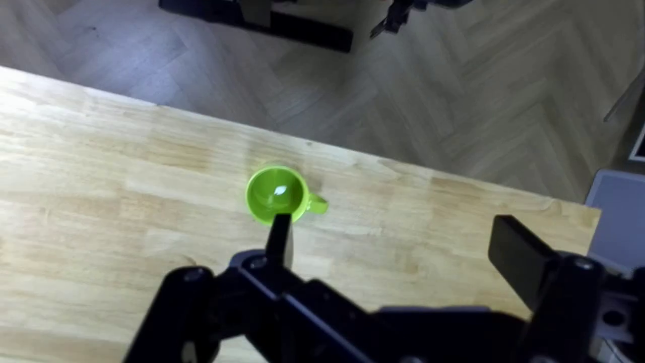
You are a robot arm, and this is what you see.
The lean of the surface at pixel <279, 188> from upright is 86 deg.
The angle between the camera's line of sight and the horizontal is 78 deg.
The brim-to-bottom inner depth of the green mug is 8.8 cm.
